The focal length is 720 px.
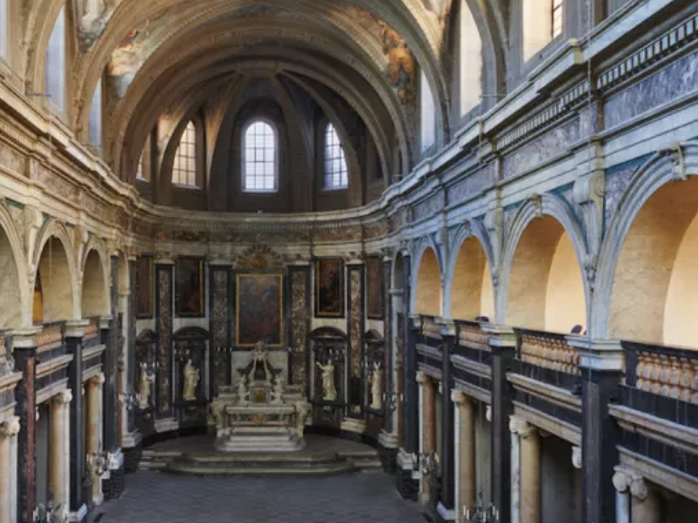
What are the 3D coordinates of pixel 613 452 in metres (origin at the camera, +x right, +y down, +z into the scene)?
(2.93, 2.14, 8.51)

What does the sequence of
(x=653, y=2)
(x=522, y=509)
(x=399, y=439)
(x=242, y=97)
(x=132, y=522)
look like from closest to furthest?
1. (x=653, y=2)
2. (x=522, y=509)
3. (x=132, y=522)
4. (x=399, y=439)
5. (x=242, y=97)

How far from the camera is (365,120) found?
73.0ft

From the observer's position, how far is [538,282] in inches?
475

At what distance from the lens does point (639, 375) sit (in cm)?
815

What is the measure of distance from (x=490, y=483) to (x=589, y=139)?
22.2 feet

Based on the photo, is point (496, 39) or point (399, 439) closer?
point (496, 39)

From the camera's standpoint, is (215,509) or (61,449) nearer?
(61,449)

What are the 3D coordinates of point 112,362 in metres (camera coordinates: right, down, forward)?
(-5.89, 2.52, 17.39)

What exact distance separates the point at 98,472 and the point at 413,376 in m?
8.05

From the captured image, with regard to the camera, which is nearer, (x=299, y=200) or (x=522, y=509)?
(x=522, y=509)

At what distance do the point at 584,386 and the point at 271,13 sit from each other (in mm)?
14094

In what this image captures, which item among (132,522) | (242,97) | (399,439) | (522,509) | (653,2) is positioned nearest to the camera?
(653,2)

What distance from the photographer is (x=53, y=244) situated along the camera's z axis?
13.0m

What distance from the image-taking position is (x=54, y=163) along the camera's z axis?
12.0 meters

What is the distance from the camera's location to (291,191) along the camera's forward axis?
84.8 feet

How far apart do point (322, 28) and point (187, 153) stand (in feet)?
26.0

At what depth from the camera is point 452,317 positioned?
49.7ft

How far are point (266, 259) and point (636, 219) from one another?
57.6 ft

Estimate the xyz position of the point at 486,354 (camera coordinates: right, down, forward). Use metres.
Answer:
(2.32, 1.60, 12.77)

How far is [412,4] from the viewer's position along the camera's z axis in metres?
15.4

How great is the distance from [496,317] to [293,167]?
14.7 m

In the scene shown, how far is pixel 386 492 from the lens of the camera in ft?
61.8
